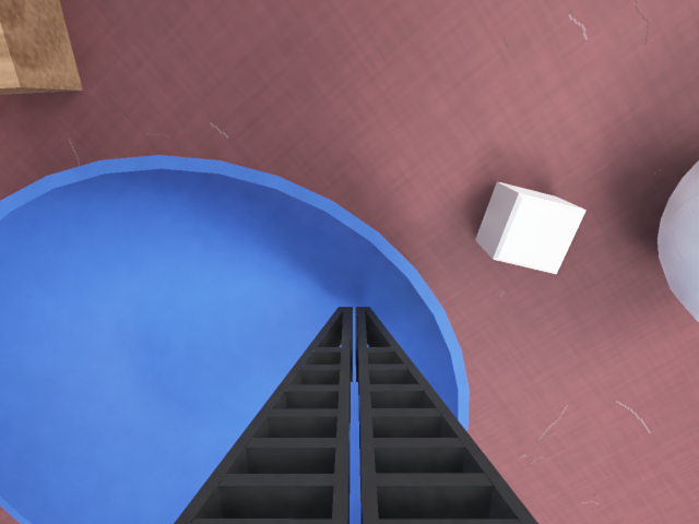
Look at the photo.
Q: Along the viewing direction, how far away is point (162, 424)? Answer in a sentence.
A: The camera is 0.161 metres from point (162, 424).
Q: does the block at (528, 227) sit closer to the lens than the bowl at (177, 328) does
A: yes
Q: Which is at a greater distance from the camera, point (92, 386) or point (668, 152)? Tell me briefly.
A: point (92, 386)
Q: Depth estimate for point (357, 300), please. Tell me briefly.
A: Somewhere near 0.134 metres.
Q: How far is point (264, 278) from me, looking through this camera? Answer in a sentence.
A: Its depth is about 0.140 metres.
